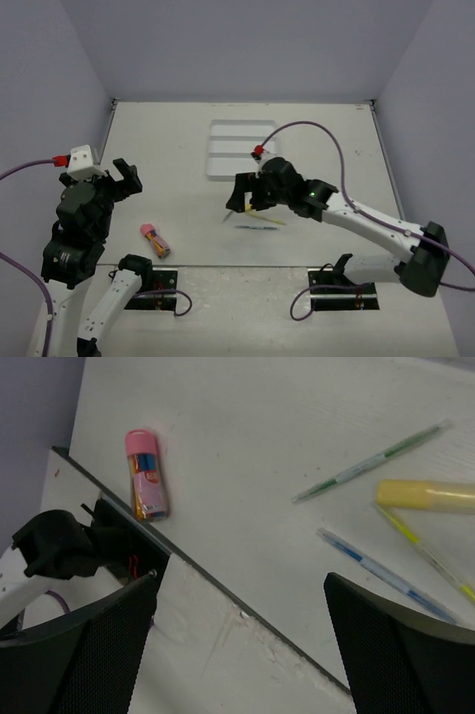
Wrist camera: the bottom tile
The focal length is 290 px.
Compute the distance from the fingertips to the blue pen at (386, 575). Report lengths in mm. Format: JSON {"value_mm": 188}
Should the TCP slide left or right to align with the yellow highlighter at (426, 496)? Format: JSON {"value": "right"}
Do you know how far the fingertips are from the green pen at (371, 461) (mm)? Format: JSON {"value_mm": 197}
